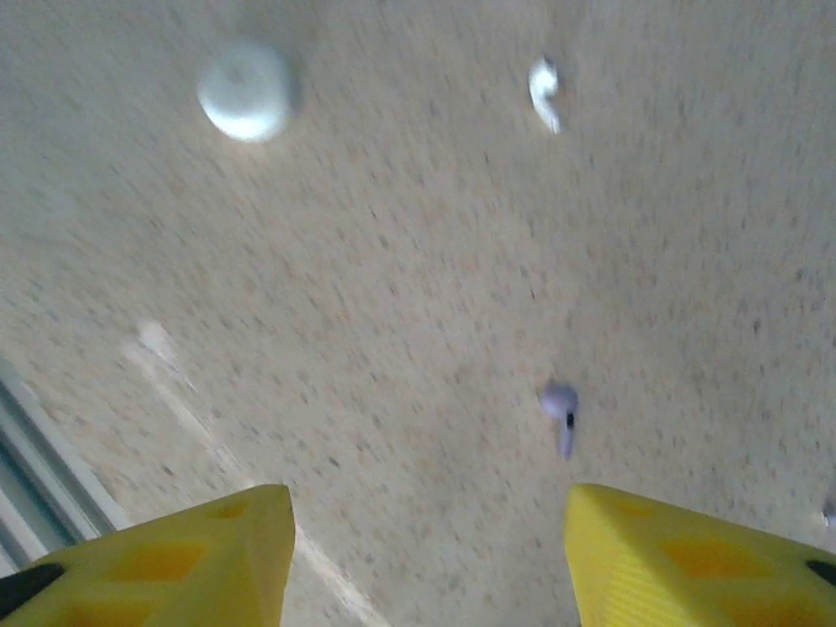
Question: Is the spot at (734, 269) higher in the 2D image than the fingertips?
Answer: Yes.

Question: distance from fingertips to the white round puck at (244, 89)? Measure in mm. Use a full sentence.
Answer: The Euclidean distance from the gripper fingertips to the white round puck at (244, 89) is 234 millimeters.

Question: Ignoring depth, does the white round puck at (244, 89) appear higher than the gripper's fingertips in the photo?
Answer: Yes.

